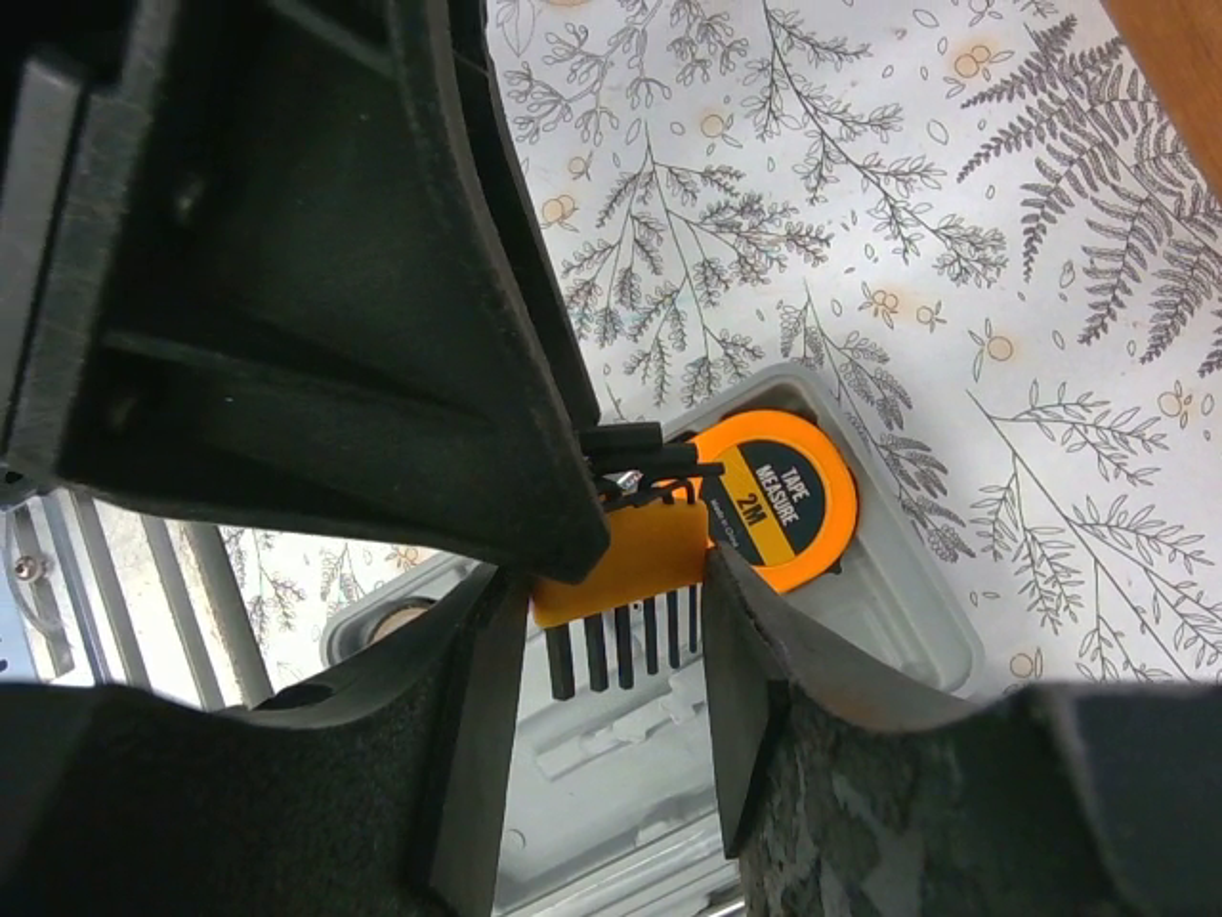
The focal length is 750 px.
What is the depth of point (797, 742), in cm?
6.6
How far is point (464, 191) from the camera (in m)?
0.08
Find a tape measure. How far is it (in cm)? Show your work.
Location: (783, 505)
Edge pixels: (760, 411), (798, 584)
Size in pixels = sqrt((798 - 760)**2 + (584 - 411)**2) = 177 px
Real size ~ 5.7 cm
Distance = focal length * real size / size in pixels = 750 * 5.7 / 177 = 24.2 cm
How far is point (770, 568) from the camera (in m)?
0.24
